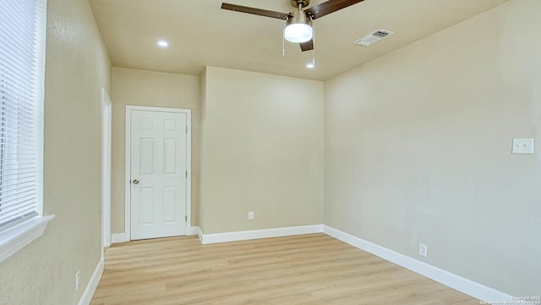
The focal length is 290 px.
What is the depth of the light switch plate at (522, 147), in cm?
237.5
